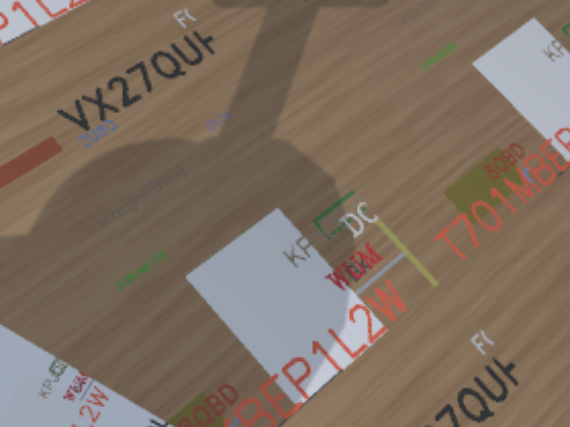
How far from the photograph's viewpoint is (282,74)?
323 mm

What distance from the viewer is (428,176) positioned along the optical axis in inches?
12.78

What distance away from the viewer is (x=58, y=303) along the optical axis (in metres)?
0.244

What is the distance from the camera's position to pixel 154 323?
0.831ft

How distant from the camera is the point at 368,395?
270 millimetres

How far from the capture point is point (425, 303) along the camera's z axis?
0.296m

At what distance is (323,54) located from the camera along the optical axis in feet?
1.100
